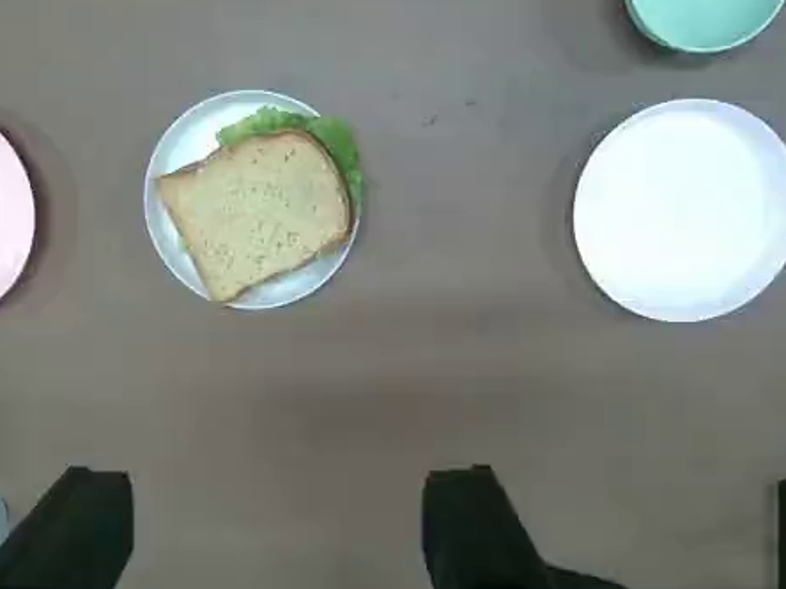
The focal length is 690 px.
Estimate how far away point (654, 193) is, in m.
0.572
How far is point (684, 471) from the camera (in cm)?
60.8
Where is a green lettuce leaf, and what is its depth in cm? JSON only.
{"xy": [330, 130], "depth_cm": 55.0}
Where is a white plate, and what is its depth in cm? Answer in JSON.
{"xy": [687, 195], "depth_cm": 57.1}
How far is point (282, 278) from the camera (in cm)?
60.1
